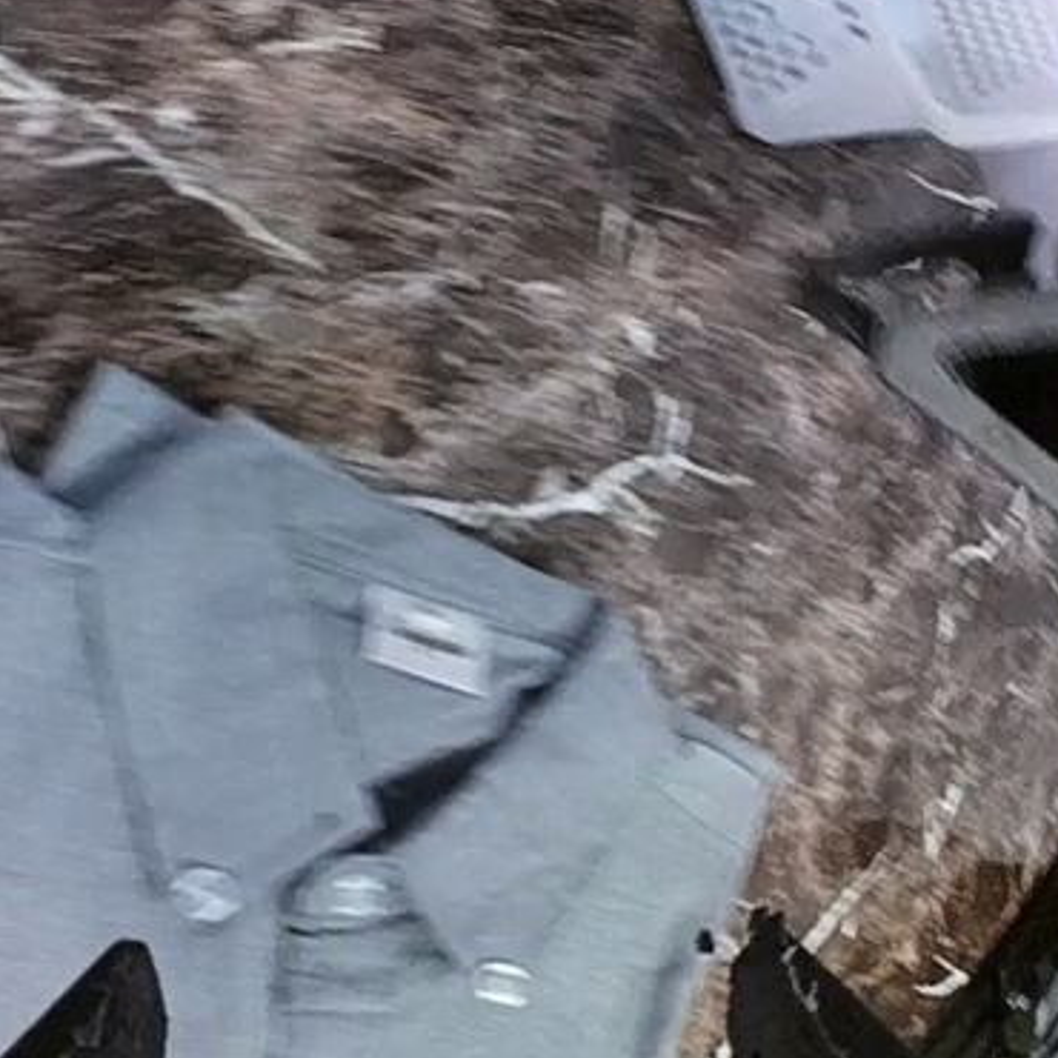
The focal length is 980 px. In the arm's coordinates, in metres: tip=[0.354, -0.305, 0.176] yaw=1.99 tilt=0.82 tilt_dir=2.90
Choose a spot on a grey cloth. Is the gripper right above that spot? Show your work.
Grey cloth: at (150, 742)
Going straight down, the gripper lands at: (135, 822)
Error right in the picture ≈ 0.004 m
Error up in the picture ≈ 0.017 m
Picture right, in the arm's axes = (cos(yaw), sin(yaw)) = (cos(1.99), sin(1.99)) = (-0.407, 0.913)
Picture up, in the arm's axes = (-sin(yaw), cos(yaw)) = (-0.913, -0.407)
Move = error right × picture right + error up × picture up = 0.004 × (-0.407, 0.913) + 0.017 × (-0.913, -0.407) = (-0.017, -0.003) m
Goal = tip + move = (0.354, -0.305) + (-0.017, -0.003) = (0.337, -0.308) m
Length of the move = √((-0.017)² + (-0.003)²) = 0.017 m
Lined up (within 0.02 m)? 0.017 < 0.02, so yes
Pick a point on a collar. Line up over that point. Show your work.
Collar: at (238, 550)
Going straight down, the gripper lands at: (135, 822)
Error right in the picture ≈ 0.027 m
Error up in the picture ≈ 0.060 m
Picture right, in the arm's axes = (cos(yaw), sin(yaw)) = (cos(1.99), sin(1.99)) = (-0.407, 0.913)
Picture up, in the arm's axes = (-sin(yaw), cos(yaw)) = (-0.913, -0.407)
Move = error right × picture right + error up × picture up = 0.027 × (-0.407, 0.913) + 0.060 × (-0.913, -0.407) = (-0.066, 0.000) m
Goal = tip + move = (0.354, -0.305) + (-0.066, 0.000) = (0.288, -0.305) m
Length of the move = √((-0.066)² + 0.000²) = 0.066 m
Lined up before moving (within 0.02 m)? 0.066 ≥ 0.02, so no
